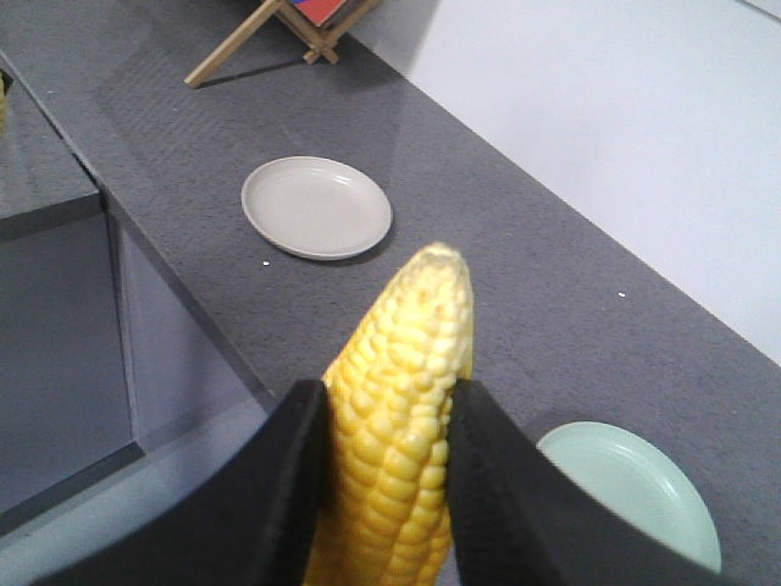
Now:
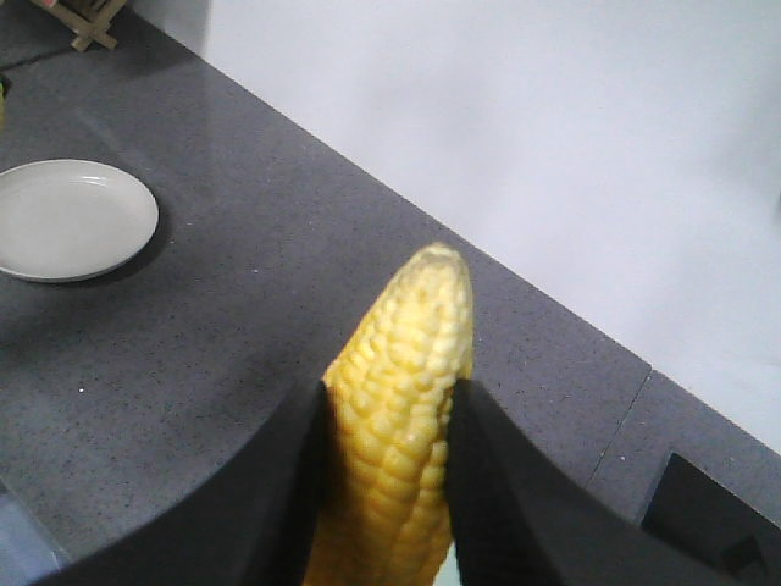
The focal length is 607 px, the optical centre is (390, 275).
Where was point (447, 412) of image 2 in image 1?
moved
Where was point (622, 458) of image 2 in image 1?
out of view
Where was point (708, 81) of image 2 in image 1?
out of view
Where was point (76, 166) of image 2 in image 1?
[321, 163]
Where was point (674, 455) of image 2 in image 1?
out of view
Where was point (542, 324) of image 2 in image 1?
[729, 356]
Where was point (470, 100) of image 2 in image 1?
[684, 138]
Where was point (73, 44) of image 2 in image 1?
[305, 57]
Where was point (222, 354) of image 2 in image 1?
hidden
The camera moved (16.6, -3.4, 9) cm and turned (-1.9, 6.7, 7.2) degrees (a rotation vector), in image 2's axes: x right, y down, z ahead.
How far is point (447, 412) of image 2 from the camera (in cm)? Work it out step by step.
In image 1: it moved, so can't triangulate
Estimated depth ~ 11.7 cm
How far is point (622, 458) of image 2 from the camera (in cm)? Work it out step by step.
In image 1: out of view, so can't triangulate
Estimated depth ~ 66.1 cm
